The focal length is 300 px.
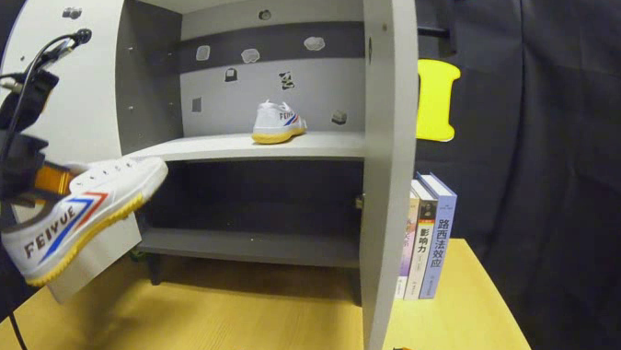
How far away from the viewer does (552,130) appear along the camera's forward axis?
706 mm

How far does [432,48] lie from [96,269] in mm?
1073

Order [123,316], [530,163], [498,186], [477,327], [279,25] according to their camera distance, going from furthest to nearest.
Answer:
[498,186], [530,163], [279,25], [123,316], [477,327]

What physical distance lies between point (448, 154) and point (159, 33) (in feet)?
3.045

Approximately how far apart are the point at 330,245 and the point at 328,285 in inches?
5.32

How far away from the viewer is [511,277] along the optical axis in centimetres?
83.3

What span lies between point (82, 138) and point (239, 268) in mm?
486

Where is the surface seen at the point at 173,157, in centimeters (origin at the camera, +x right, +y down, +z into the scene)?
(-23.6, -4.2, 47.3)

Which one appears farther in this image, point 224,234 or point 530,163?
point 530,163

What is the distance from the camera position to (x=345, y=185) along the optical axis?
2.532 feet

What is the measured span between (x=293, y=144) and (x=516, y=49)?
3.107 feet

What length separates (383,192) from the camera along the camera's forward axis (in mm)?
219

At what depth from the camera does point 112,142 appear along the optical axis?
46.4 cm

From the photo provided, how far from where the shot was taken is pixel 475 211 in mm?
937

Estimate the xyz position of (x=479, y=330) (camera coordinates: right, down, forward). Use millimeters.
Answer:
(313, 302, 396)

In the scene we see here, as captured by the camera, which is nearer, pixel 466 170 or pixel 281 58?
pixel 281 58

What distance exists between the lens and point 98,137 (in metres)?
0.425

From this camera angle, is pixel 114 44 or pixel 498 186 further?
pixel 498 186

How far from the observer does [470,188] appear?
0.915 m

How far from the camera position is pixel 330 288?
56.8 centimetres

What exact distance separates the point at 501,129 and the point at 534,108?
166 millimetres

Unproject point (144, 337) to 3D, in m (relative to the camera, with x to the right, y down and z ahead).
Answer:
(-0.316, 0.322, 0.401)

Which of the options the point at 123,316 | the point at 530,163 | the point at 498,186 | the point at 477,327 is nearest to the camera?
the point at 477,327
